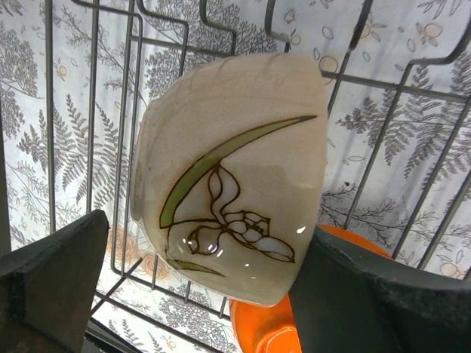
<question>Compute the depth of the leaf-patterned bowl in camera coordinates. Tell me briefly.</question>
<answer>Around 10.1 cm.</answer>
<question>What width must the gripper clear to close on the leaf-patterned bowl? Tell me briefly.</question>
<answer>About 6.4 cm.</answer>
